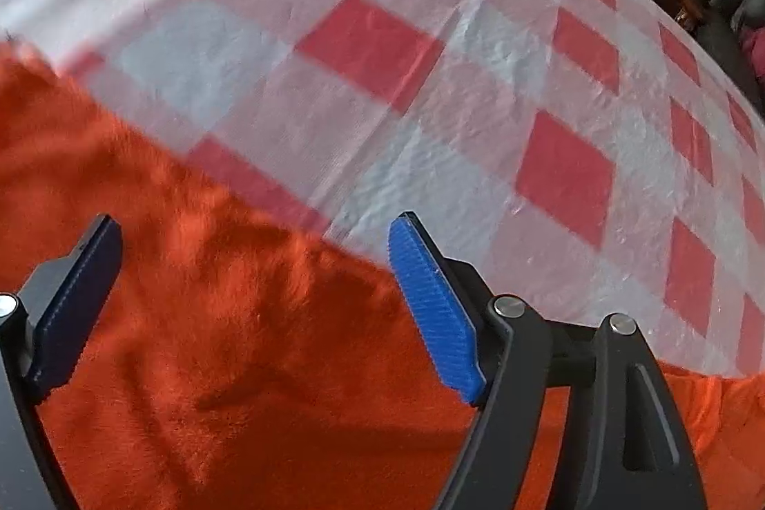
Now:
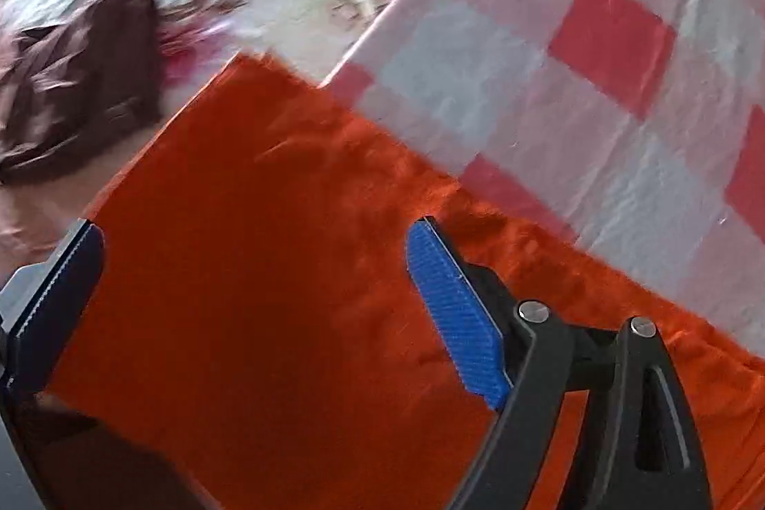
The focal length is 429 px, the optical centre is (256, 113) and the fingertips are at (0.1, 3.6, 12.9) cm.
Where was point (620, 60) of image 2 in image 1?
[378, 61]
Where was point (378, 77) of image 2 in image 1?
[111, 59]
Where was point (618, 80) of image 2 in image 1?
[374, 76]
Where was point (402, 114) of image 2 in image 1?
[131, 92]
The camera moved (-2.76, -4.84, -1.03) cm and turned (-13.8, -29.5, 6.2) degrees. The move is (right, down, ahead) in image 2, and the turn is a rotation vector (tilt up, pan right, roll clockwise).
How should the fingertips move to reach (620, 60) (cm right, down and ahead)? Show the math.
Same point in image 1: (378, 61)
Lens distortion: too large to triangulate
Depth ≈ 13.3 cm
Right of the camera ≈ 15.6 cm
Down from the camera ≈ -2.3 cm
From the fingertips = (right, down, depth) - fingertips = (15.6, -2.3, 13.3) - (0.1, 3.6, 12.9) = (15.5, -5.9, 0.4) cm
Between the fingers? no
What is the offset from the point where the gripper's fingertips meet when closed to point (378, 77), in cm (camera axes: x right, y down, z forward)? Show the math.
Same point in image 1: (111, 59)
Lens distortion: small
Without the rotation = (111, 59) rotated by (13.8, 29.5, -6.2) degrees = (326, -44)
Parallax in y = -44 - 77 = -121 px
Pixels from centre = -44 - 113 = -157 px
Depth = (focal length · move down - pixels from centre · move ahead) / parallax = (429 · (-4.84) - (-157) · (-1.03)) / (-121) = (-2076.36 - 161.71) / (-121) = -2238.07 / (-121) = 18.5 cm
Right of the camera ≈ 5.5 cm
Down from the camera ≈ -1.6 cm
From the fingertips = (right, down, depth) - fingertips = (5.5, -1.6, 18.5) - (0.1, 3.6, 12.9) = (5.4, -5.2, 5.6) cm
Between the fingers? no
